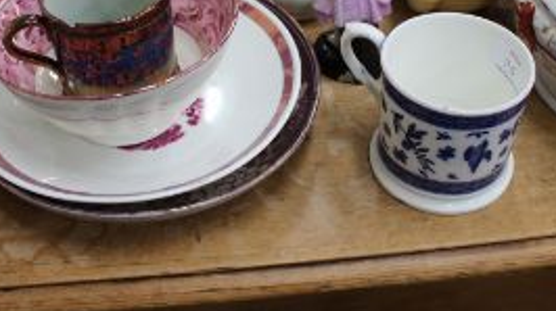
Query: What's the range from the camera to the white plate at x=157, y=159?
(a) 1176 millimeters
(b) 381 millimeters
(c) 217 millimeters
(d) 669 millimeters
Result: (d)
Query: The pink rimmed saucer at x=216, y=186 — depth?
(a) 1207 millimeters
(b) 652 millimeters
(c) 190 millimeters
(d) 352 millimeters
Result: (b)
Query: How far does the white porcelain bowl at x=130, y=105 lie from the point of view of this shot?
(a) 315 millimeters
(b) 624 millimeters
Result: (b)
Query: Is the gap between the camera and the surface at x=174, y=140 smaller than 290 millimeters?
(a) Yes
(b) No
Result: (b)
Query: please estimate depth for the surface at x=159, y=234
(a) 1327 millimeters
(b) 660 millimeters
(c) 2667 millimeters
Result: (b)
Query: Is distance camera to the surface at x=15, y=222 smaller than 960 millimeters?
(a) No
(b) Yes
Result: (b)
